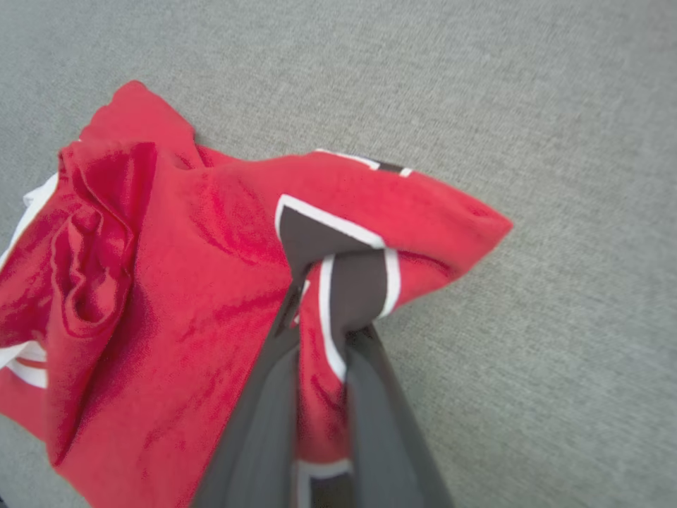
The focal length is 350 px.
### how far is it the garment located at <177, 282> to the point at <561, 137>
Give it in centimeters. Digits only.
17.2

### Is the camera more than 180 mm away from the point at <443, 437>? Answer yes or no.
No

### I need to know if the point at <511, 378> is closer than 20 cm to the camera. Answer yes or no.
Yes

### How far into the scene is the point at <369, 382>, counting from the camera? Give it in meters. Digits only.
0.068

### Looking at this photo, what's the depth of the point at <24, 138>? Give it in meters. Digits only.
0.225

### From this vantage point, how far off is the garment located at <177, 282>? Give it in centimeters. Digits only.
14.6

